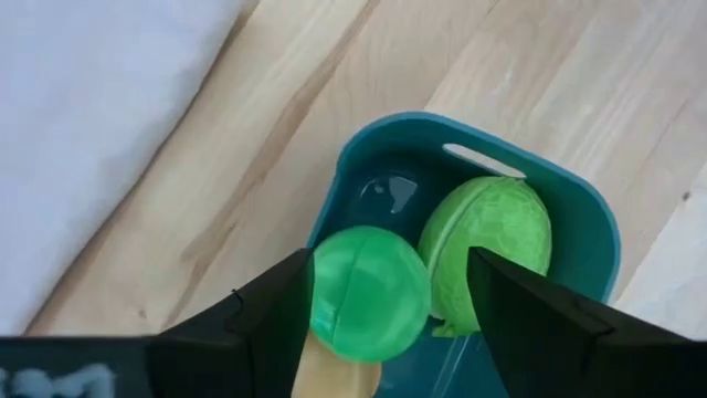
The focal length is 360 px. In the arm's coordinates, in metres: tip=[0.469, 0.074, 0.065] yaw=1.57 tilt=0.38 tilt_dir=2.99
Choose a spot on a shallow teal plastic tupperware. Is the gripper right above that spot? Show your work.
Shallow teal plastic tupperware: pixel (574, 210)
Going straight down, the gripper lands at: (386, 258)
Offset right in the image ≈ 0.070 m
Offset up in the image ≈ 0.015 m
Image right, in the arm's axes = (cos(yaw), sin(yaw)) = (cos(1.57), sin(1.57)) = (0.001, 1.000)
Image up, in the arm's axes = (-sin(yaw), cos(yaw)) = (-1.000, 0.001)
Move = offset right × image right + offset up × image up = 0.070 × (0.001, 1.000) + 0.015 × (-1.000, 0.001) = (-0.015, 0.070) m
Target = tip + move = (0.469, 0.074) + (-0.015, 0.070) = (0.454, 0.144) m
Distance to move = √((-0.015)² + 0.070²) = 0.072 m
Lined up (within 0.02 m)? 0.072 ≥ 0.02, so no
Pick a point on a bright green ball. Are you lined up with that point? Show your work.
Bright green ball: pixel (367, 293)
Going straight down, the gripper lands at: (386, 258)
Offset right in the image ≈ -0.006 m
Offset up in the image ≈ -0.011 m
Image right, in the arm's axes = (cos(yaw), sin(yaw)) = (cos(1.57), sin(1.57)) = (0.001, 1.000)
Image up, in the arm's axes = (-sin(yaw), cos(yaw)) = (-1.000, 0.001)
Move = offset right × image right + offset up × image up = -0.006 × (0.001, 1.000) + (-0.011) × (-1.000, 0.001) = (0.011, -0.006) m
Target = tip + move = (0.469, 0.074) + (0.011, -0.006) = (0.480, 0.068) m
Distance to move = √(0.011² + (-0.006)²) = 0.013 m
Lined up (within 0.02 m)? 0.013 < 0.02, so yes
